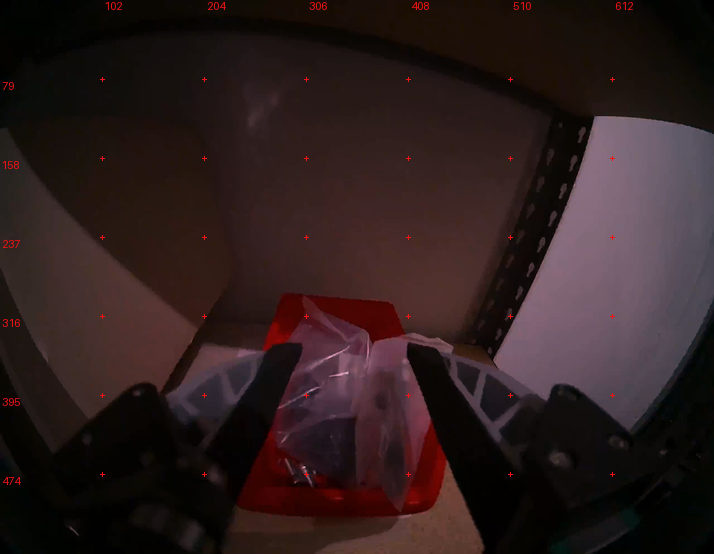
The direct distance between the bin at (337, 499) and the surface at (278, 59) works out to 15 inches.
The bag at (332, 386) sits 7 inches from the camera.
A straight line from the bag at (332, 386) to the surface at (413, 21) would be 11 inches long.
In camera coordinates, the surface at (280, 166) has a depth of 13 inches.
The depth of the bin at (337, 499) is 5 inches.
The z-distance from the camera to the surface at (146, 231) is 7 inches.
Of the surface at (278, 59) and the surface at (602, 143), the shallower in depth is the surface at (278, 59).
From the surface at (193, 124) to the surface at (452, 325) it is 18 inches.
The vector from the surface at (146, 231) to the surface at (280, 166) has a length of 7 inches.
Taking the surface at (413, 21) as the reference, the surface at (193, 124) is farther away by 4 inches.
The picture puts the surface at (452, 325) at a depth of 17 inches.
